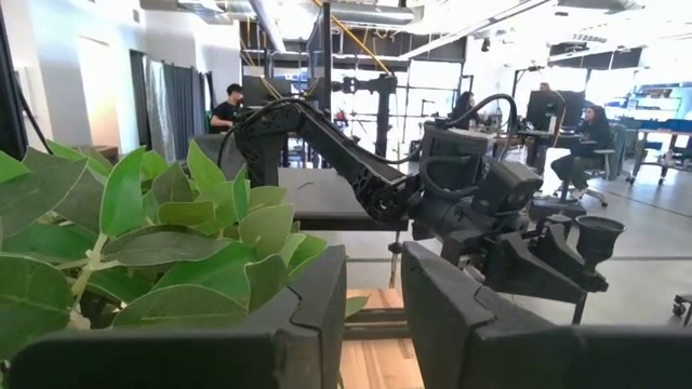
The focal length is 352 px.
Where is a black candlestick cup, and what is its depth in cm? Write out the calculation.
Pixel: (597, 233)
Edges: (583, 257), (603, 217)
Apparent size = √((603 - 583)² + (257 - 217)²) = 45 px
Actual size ≈ 3.6 cm
Depth = focal length · actual size / apparent size = 352 · 3.6 / 45 = 28.2 cm
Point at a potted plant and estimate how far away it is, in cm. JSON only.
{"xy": [140, 243], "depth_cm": 11.3}
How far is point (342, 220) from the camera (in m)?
0.94
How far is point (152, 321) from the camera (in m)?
0.09
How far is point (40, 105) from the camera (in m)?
4.57
